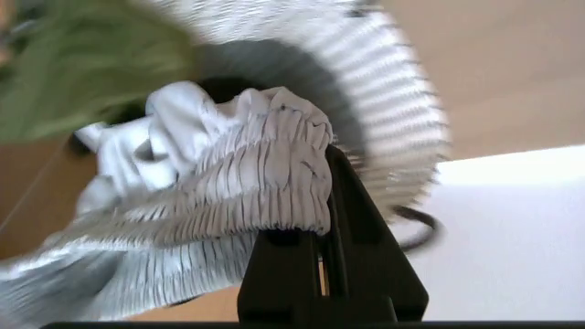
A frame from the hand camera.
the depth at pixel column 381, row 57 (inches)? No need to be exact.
Around 20 inches.
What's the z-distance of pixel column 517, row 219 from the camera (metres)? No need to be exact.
Looks like 0.65 metres.
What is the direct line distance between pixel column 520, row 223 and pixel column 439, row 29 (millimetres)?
Best guess: 455 millimetres.
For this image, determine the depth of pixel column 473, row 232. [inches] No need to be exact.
28 inches, roughly.
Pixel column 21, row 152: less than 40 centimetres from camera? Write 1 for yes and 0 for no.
0
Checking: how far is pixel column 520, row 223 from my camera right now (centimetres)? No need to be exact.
Its depth is about 64 centimetres.
